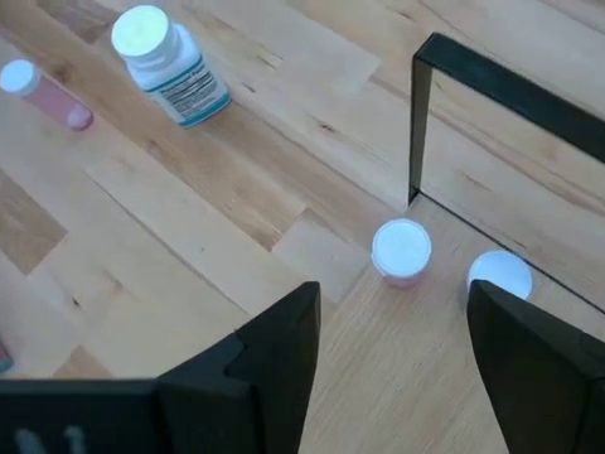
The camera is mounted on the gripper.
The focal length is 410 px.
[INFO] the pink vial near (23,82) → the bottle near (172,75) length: 11.1cm
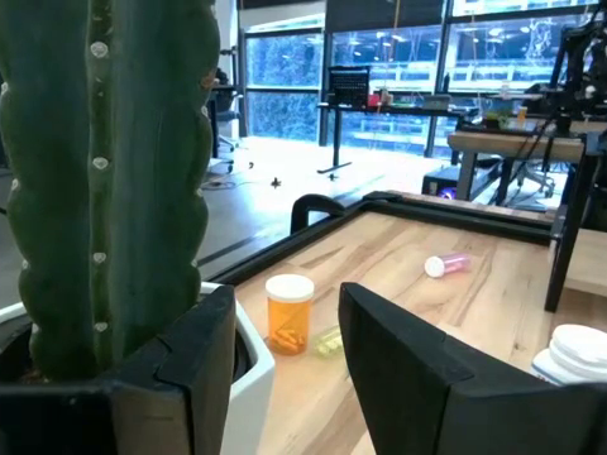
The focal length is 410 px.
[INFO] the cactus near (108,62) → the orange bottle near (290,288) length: 29.9cm
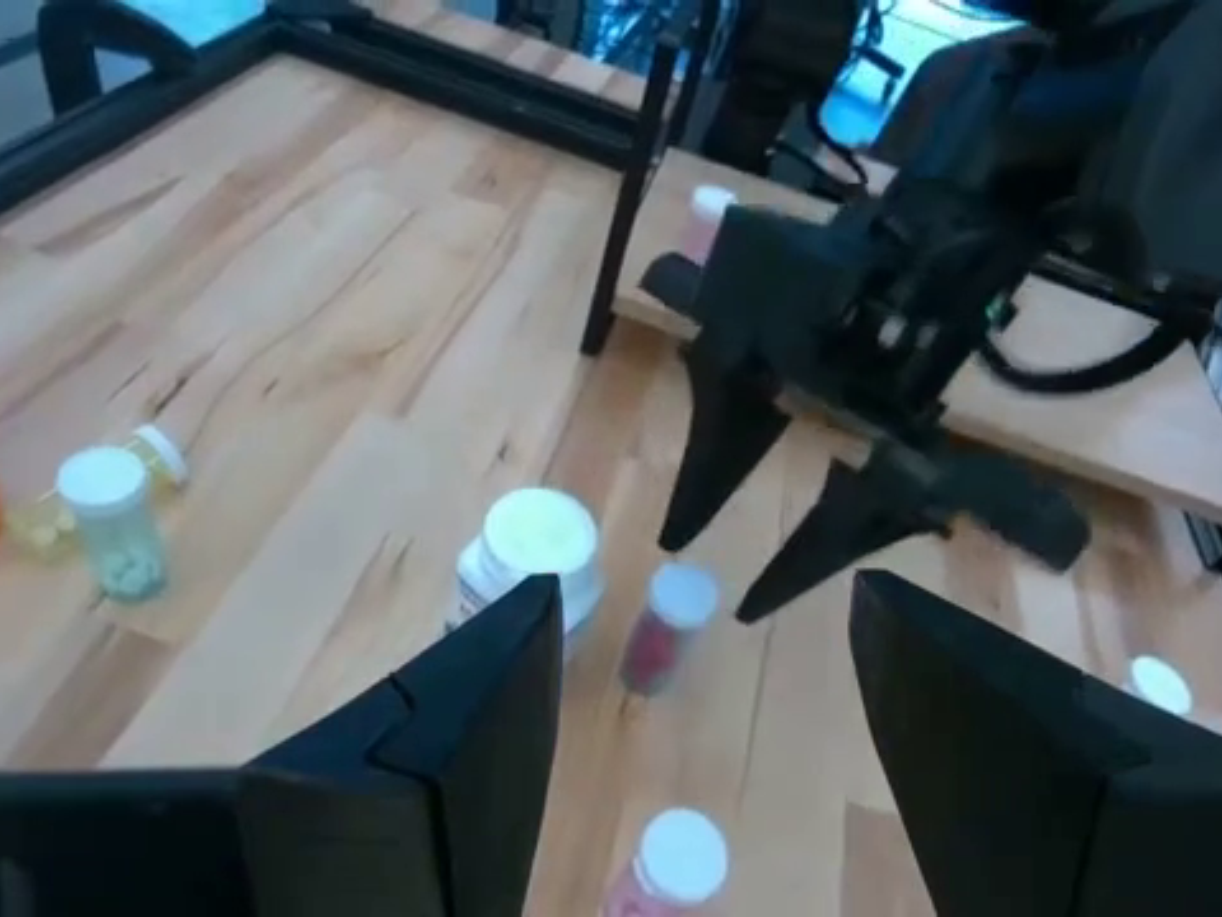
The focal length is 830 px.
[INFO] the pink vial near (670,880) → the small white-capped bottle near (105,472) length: 22.7cm
